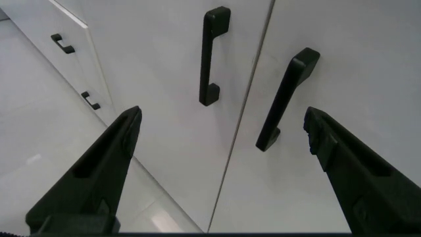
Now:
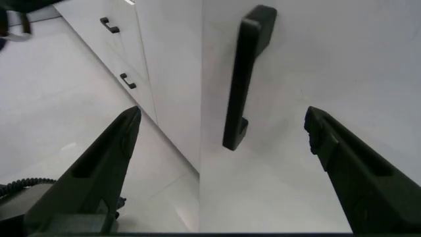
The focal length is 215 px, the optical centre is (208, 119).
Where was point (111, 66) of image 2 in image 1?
[70, 82]
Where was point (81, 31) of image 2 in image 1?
[34, 39]
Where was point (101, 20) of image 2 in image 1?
[52, 37]
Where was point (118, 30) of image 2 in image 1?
[73, 50]
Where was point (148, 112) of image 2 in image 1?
hidden
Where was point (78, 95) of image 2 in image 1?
[35, 113]
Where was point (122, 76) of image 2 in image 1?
[83, 95]
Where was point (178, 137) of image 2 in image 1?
[150, 165]
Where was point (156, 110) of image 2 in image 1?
hidden
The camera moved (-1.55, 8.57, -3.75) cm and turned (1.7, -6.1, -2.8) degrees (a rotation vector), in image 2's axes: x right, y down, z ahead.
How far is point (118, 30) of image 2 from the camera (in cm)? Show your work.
Match in image 1: (73, 50)
Lens distortion: small
Corrected for the turn = (73, 50) rotated by (-1.7, 6.1, 2.8) degrees = (107, 55)
Parallax in y = 55 - 30 = 25 px
Pixels from centre = 55 - 119 = -64 px
Depth = (focal length * move down - pixels from centre * move ahead) / parallax = (215 * 8.57 - (-64) * (-3.75)) / 25 = (1842.55 - 240) / 25 = 1602.55 / 25 = 64.1 cm
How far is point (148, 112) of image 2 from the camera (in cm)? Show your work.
Match in image 1: hidden, so can't triangulate
Depth ≈ 81.2 cm
